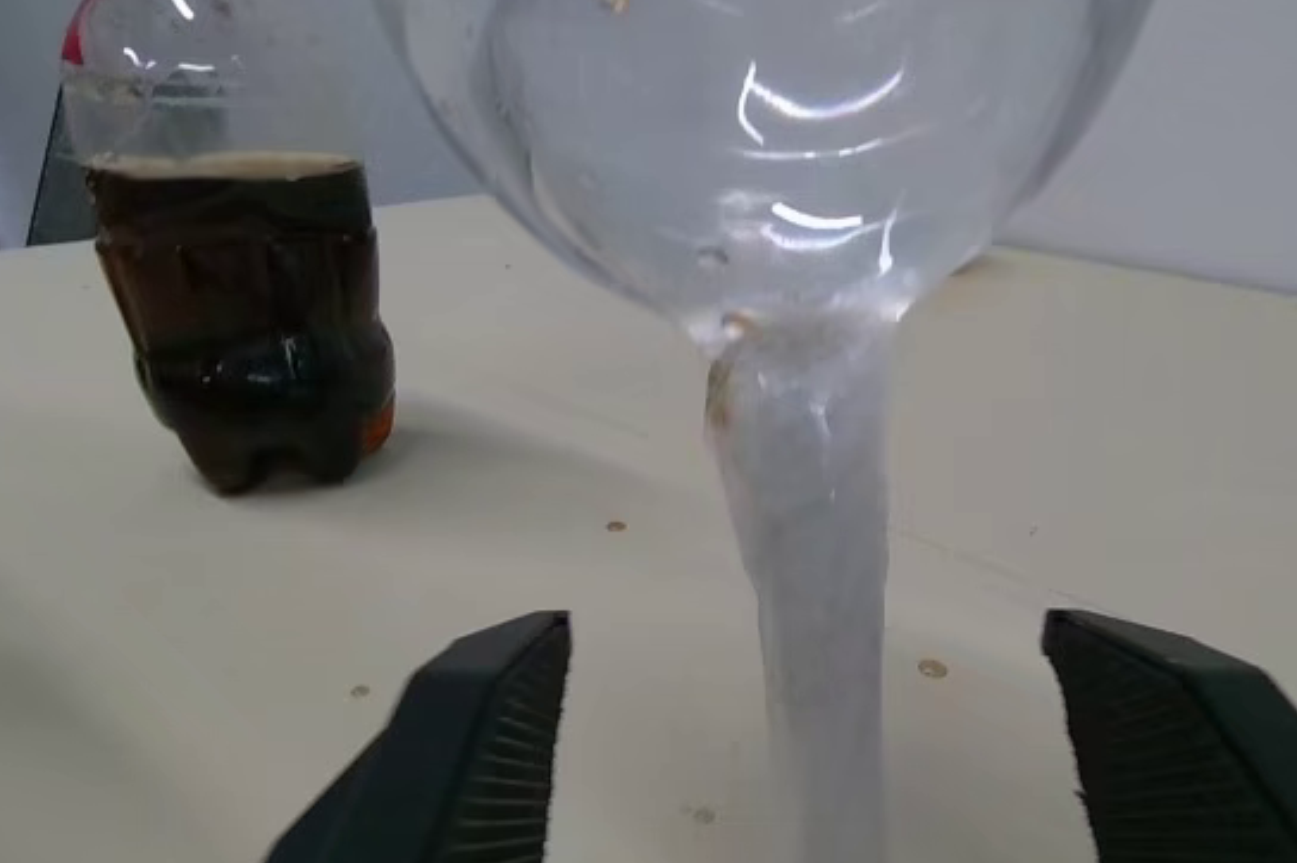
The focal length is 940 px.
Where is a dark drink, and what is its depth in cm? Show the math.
Position in the image: (241, 313)
Endpoints: (225, 156), (267, 475)
Size in the image = √((267 - 225)² + (475 - 156)²) = 322 px
True size ≈ 8.0 cm
Distance = focal length × true size / size in the image = 940 × 8.0 / 322 = 23.4 cm
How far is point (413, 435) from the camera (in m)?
0.278
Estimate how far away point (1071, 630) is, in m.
0.091
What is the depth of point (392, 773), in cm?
6.6
